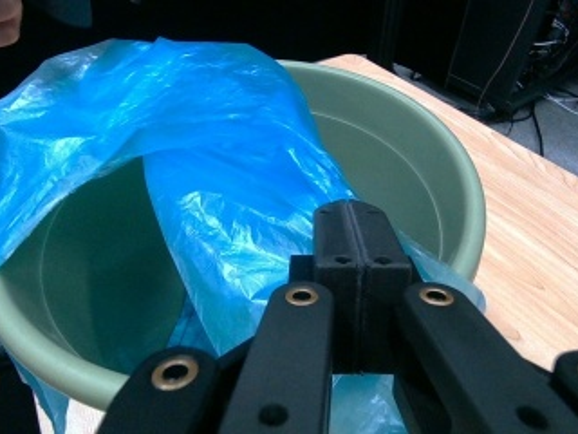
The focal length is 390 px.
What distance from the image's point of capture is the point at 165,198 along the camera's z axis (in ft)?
0.444

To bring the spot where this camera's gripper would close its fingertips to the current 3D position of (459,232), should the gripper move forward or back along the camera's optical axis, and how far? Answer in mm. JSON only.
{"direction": "forward", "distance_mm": 51}

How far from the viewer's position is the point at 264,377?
0.175 feet

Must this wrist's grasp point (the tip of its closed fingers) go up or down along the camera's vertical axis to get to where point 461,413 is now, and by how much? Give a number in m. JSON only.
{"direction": "down", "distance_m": 0.019}

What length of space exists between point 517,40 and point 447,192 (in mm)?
1493

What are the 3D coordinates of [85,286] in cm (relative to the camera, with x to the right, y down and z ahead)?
(-10.4, 3.6, 20.7)

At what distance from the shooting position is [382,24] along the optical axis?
57.99 inches

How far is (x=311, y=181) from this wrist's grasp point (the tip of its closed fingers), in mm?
45

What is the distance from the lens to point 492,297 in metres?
0.353

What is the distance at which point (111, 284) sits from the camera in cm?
22.6

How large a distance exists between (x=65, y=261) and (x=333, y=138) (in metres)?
0.173

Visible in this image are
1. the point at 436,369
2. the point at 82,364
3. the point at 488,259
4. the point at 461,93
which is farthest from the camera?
the point at 461,93

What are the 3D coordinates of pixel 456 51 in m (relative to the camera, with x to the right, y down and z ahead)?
(0.646, -0.639, 1.481)

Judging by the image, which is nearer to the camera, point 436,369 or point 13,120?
point 436,369

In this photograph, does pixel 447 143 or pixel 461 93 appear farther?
pixel 461 93

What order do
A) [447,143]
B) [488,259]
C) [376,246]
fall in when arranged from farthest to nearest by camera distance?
1. [488,259]
2. [447,143]
3. [376,246]

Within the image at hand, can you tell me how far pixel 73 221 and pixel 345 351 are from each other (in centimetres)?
17.8

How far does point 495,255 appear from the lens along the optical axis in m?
0.387

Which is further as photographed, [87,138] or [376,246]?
[87,138]

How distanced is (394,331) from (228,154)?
10.0cm

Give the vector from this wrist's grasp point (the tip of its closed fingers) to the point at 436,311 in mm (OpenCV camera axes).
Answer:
(11, 10, -47)

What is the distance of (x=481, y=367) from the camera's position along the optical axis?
0.053m

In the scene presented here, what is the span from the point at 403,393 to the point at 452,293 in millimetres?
21

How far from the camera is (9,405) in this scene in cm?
35.7

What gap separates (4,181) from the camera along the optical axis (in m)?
0.143

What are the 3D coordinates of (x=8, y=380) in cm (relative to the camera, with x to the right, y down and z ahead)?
(-26.2, 15.3, 37.6)

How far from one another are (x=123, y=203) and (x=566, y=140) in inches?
71.63
